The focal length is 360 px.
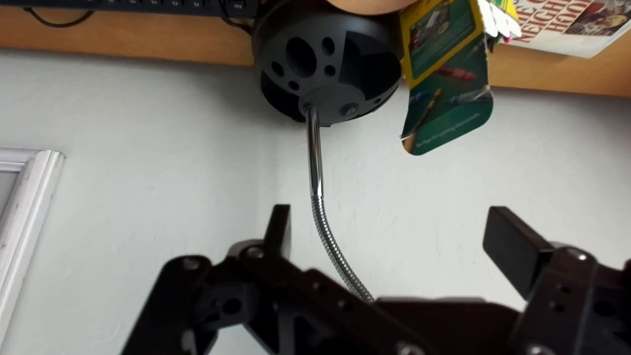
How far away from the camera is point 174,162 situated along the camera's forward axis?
0.422m

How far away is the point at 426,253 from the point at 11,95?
51.6cm

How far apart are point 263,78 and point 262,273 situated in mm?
310

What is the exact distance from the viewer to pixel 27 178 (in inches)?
14.45

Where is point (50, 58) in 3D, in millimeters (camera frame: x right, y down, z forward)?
(-330, -149, 447)

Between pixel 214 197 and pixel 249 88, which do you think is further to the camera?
pixel 249 88

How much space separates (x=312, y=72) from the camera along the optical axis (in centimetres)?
34.6

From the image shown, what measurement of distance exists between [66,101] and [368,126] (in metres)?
0.369

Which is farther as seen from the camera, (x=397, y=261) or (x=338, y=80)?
(x=397, y=261)

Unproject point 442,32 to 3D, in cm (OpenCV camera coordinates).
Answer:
(9.7, -11.4, 28.1)

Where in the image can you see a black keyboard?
[147, 6]

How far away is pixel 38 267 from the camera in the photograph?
355 mm

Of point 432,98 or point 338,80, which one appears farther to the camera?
point 338,80

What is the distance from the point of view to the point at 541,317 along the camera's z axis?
79 mm

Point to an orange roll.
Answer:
[371, 4]

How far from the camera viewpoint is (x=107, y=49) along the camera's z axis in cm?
41.8

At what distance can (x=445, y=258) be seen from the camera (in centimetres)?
42.5

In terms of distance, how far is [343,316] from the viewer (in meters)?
0.081

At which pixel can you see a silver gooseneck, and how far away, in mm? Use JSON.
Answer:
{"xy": [316, 163], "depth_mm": 346}

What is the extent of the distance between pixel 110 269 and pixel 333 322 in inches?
14.22
